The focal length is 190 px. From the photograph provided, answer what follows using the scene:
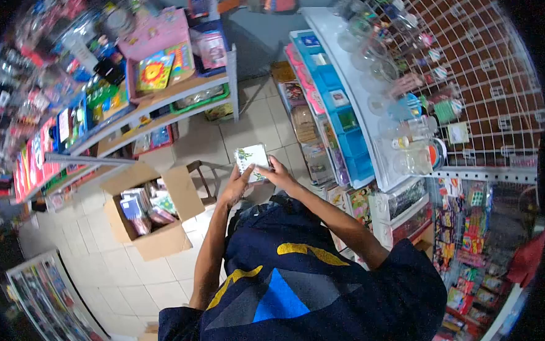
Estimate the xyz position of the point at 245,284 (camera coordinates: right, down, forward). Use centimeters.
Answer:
(-4.4, 19.2, 27.8)

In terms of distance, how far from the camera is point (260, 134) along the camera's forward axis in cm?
135.9

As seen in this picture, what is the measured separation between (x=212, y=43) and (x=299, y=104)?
0.811m

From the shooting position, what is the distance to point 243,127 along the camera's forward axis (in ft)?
4.404

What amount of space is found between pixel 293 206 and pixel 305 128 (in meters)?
0.898

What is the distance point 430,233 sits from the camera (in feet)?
2.451

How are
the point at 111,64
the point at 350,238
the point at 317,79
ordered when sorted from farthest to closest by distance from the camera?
1. the point at 317,79
2. the point at 111,64
3. the point at 350,238

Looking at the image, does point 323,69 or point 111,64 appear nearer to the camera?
point 111,64

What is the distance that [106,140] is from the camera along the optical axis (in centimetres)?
71.9

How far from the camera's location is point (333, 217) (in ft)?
1.422

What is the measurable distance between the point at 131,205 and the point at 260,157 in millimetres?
570

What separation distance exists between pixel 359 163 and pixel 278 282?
2.481 feet

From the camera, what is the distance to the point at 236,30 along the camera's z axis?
126.3cm

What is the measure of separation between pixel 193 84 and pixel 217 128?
695 millimetres

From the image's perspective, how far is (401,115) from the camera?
0.600 m

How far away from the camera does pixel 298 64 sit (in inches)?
38.34

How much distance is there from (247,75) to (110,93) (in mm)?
1026

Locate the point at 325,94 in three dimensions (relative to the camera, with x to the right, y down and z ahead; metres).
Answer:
(0.245, -0.344, 0.798)

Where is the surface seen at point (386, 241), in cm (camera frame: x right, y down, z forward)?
(51.2, 30.7, 69.1)

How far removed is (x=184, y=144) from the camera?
127.7 centimetres

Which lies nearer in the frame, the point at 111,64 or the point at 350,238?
the point at 350,238

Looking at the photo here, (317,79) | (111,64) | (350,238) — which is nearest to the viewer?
(350,238)

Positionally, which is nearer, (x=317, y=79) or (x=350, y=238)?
(x=350, y=238)
